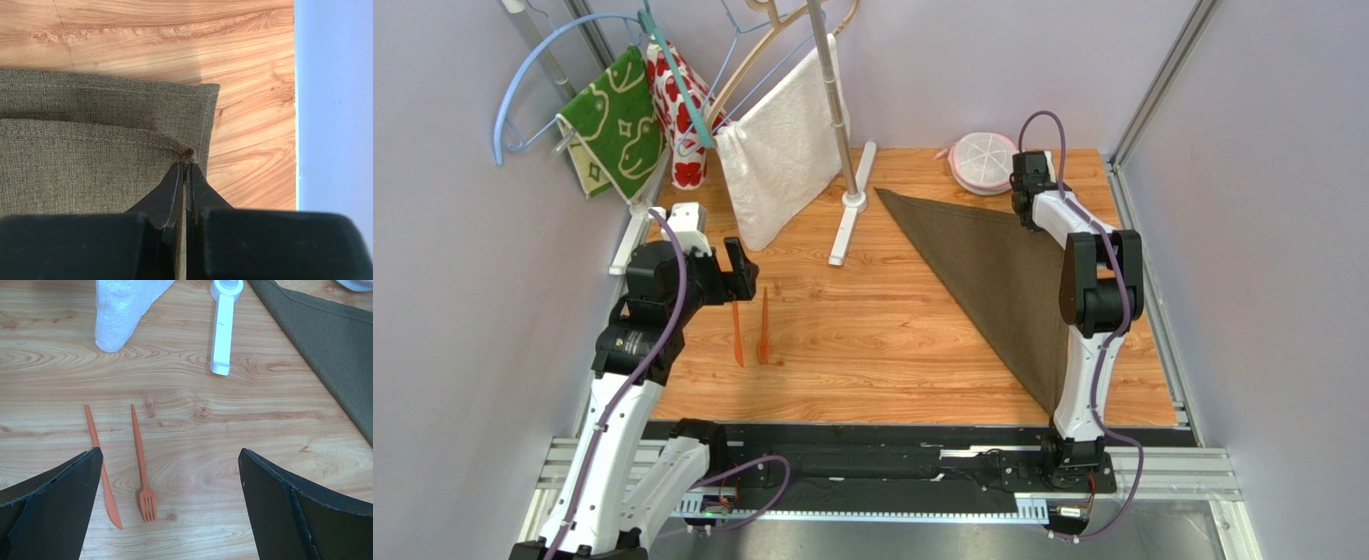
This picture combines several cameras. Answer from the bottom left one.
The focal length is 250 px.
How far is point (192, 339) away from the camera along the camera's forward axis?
45.5 centimetres

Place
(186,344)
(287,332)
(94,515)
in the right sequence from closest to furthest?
1. (94,515)
2. (186,344)
3. (287,332)

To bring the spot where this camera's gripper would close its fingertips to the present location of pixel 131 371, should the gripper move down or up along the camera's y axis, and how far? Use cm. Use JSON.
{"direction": "up", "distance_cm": 10.0}

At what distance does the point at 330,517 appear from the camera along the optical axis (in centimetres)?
6.6

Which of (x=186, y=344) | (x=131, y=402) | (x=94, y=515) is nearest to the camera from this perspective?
(x=94, y=515)

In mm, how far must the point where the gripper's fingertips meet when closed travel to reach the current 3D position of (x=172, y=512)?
255

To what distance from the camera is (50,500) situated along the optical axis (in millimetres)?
84

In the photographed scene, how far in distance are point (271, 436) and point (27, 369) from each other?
0.412 meters

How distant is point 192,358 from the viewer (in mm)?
446

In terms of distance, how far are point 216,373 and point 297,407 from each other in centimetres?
16.4

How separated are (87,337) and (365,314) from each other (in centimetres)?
59.4

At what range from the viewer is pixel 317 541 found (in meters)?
0.071

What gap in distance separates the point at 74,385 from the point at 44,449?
0.106 meters

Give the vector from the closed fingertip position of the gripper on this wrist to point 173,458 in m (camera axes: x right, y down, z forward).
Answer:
(-0.011, 0.040, 0.246)

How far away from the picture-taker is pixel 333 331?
0.544 meters

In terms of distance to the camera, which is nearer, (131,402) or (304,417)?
(131,402)

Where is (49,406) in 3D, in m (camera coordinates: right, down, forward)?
(-0.206, -0.021, 0.366)

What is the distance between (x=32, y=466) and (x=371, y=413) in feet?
2.007

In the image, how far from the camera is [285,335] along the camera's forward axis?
510 mm

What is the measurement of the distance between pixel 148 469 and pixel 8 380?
24.8 cm

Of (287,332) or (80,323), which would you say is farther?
(287,332)

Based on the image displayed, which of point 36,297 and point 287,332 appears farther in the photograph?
point 287,332

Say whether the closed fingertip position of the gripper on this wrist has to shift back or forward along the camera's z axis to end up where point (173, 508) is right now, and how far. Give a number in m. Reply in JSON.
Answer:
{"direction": "forward", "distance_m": 0.228}

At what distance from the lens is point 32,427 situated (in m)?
0.353

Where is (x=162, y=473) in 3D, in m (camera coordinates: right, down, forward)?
(-0.037, 0.082, 0.385)

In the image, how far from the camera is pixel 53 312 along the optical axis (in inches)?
15.83

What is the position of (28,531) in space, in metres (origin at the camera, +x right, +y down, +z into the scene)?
(-0.047, 0.033, 0.071)
